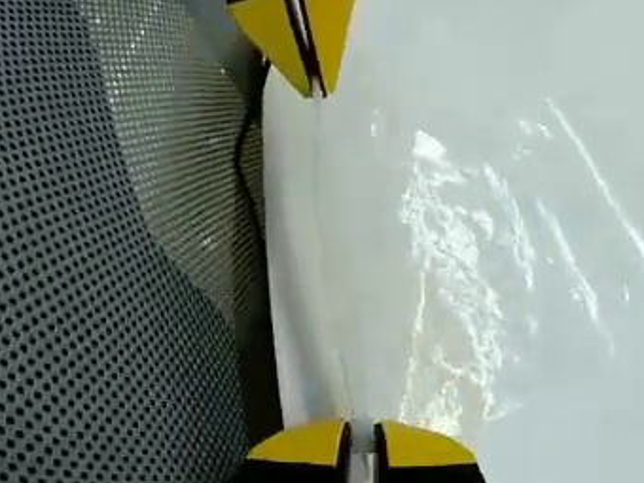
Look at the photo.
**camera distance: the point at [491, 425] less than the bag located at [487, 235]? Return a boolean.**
true

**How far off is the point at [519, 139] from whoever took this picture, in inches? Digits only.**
8.3

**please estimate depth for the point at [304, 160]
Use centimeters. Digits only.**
19.1

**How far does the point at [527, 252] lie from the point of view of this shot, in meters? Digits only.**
0.170

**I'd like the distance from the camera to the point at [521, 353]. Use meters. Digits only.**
0.145

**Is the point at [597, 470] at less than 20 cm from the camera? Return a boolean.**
true

